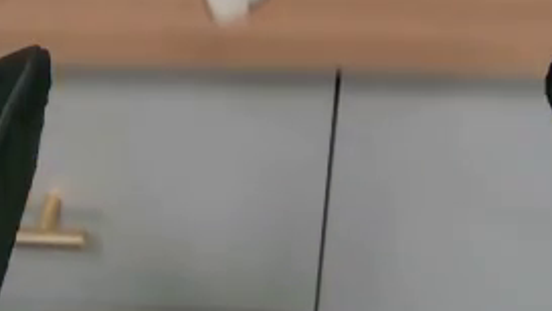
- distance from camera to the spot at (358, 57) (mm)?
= 295
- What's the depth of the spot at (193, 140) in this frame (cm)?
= 35.3
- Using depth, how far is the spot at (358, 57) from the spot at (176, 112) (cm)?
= 10.1
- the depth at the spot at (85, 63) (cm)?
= 29.7
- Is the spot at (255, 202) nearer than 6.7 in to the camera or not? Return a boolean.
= False
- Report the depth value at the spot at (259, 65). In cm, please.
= 29.8
